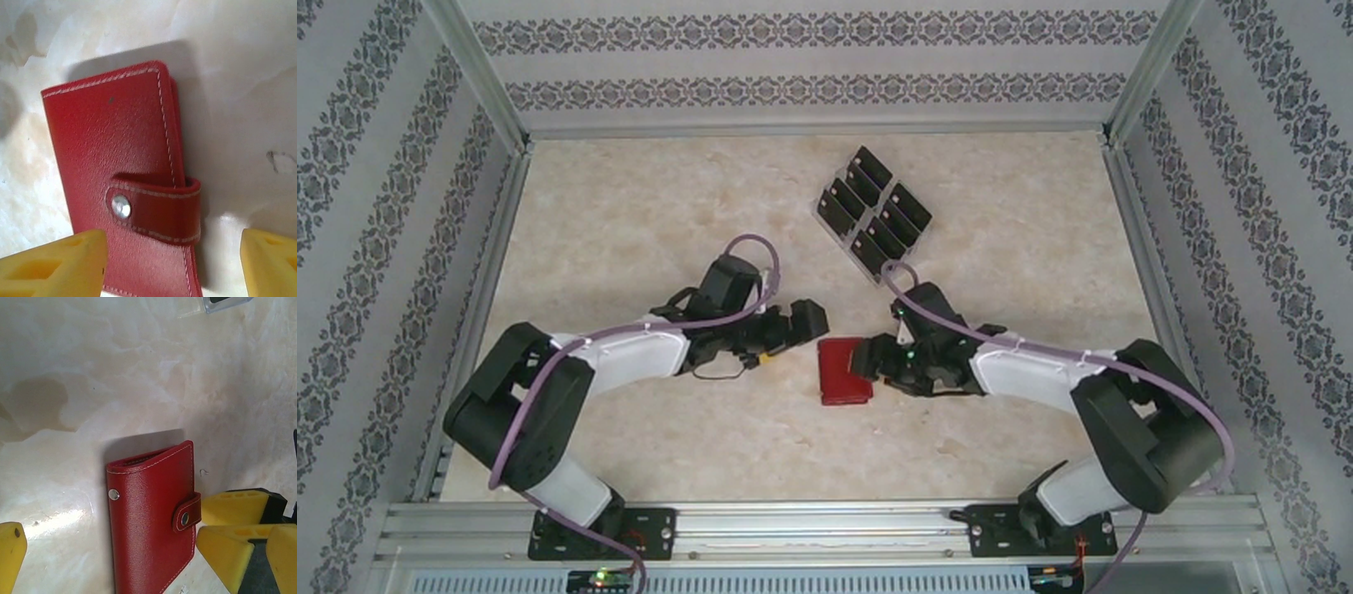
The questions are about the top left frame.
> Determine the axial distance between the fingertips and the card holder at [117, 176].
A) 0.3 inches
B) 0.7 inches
B)
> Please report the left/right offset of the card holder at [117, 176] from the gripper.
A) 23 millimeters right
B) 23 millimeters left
B)
